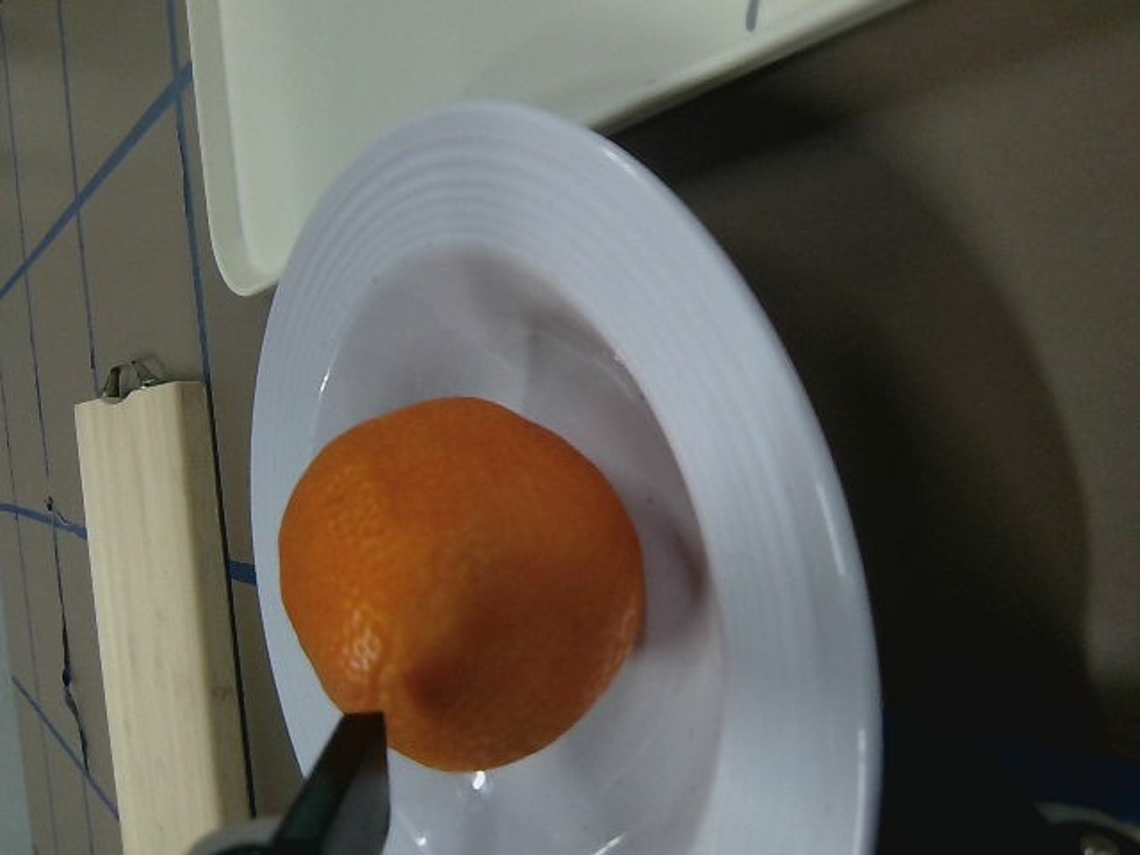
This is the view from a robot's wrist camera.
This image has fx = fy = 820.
**In this image, is the orange near (465, 583) narrower than 100 mm? Answer in JSON.**
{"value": true}

**From where the camera stands, is the orange near (465, 583) or the white round plate near (496, 257) closer? Answer in JSON.**
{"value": "orange"}

